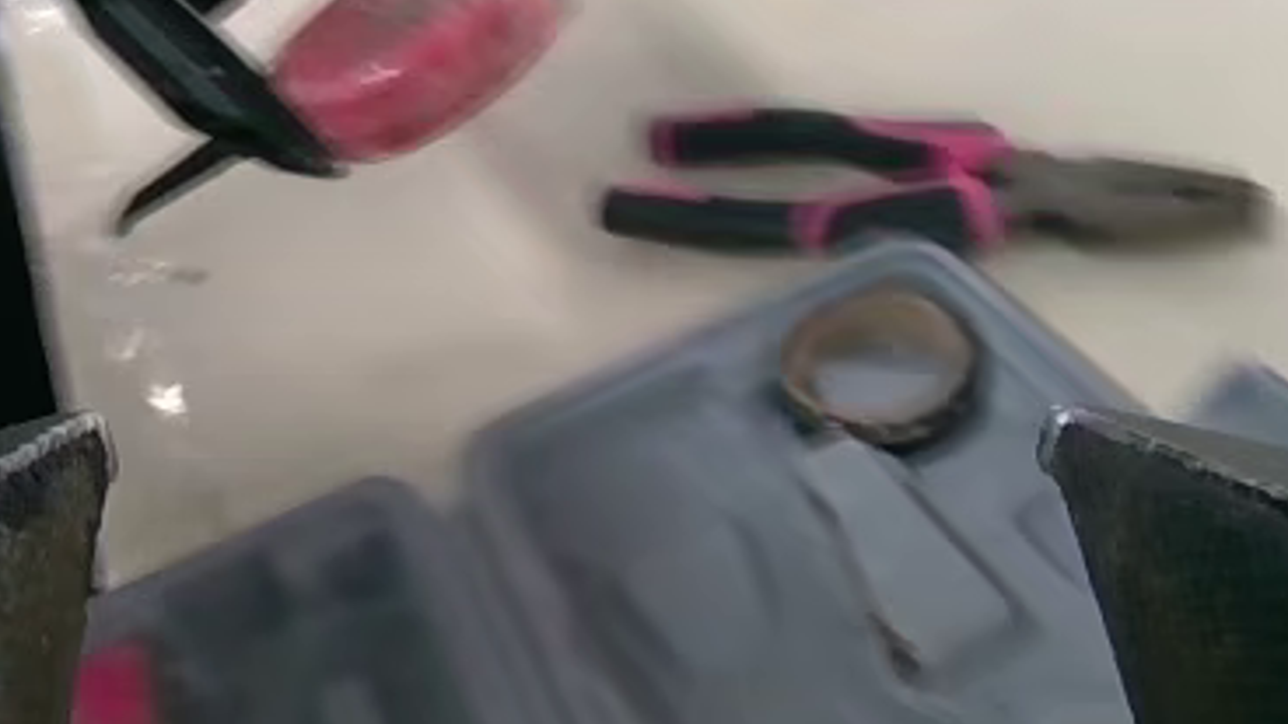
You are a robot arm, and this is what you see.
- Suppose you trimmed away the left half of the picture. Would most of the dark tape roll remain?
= yes
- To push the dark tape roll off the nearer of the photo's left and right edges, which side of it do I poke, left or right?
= left
